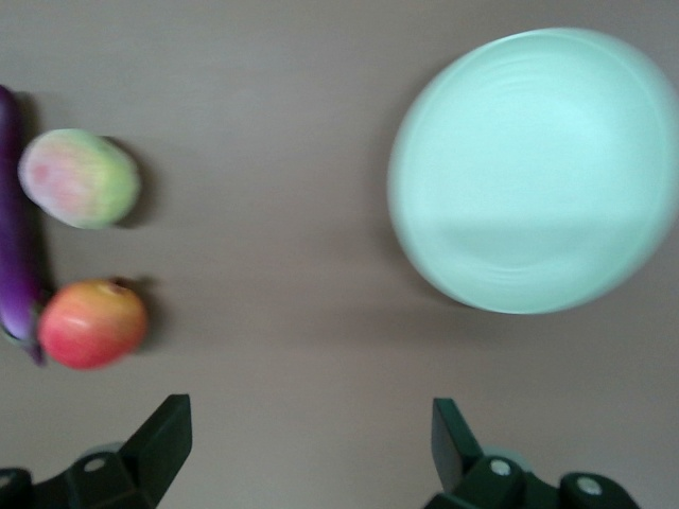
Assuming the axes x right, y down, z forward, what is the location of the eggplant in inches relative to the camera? (-11.0, -1.1, 13.7)
